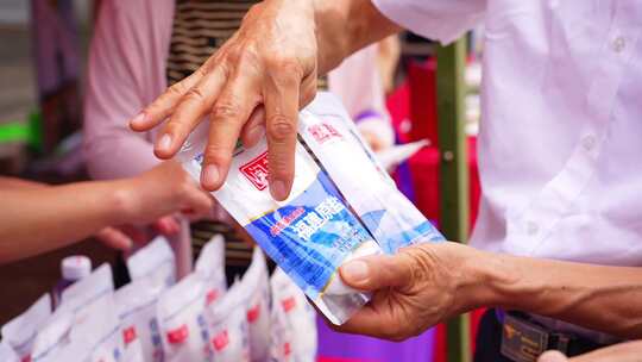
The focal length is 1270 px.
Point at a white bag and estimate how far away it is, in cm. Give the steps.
Pixel: (359, 169)
Edges: (308, 106), (413, 243)
Apparent size = √((413 - 308)² + (243 - 106)²) = 173 px
Real size ≈ 12.3 cm
Distance = focal length · real size / apparent size = 1270 · 12.3 / 173 = 90.3 cm
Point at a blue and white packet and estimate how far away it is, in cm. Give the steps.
Pixel: (319, 205)
Edges: (202, 124), (392, 253)
Apparent size = √((392 - 202)² + (253 - 124)²) = 230 px
Real size ≈ 15.8 cm
Distance = focal length · real size / apparent size = 1270 · 15.8 / 230 = 87.2 cm
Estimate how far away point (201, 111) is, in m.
0.86
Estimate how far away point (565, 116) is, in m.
1.01
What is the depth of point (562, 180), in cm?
99.5
